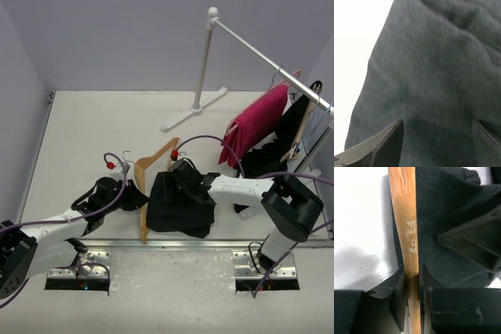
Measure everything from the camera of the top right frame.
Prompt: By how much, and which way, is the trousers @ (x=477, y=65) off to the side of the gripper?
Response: 0.028 m to the right.

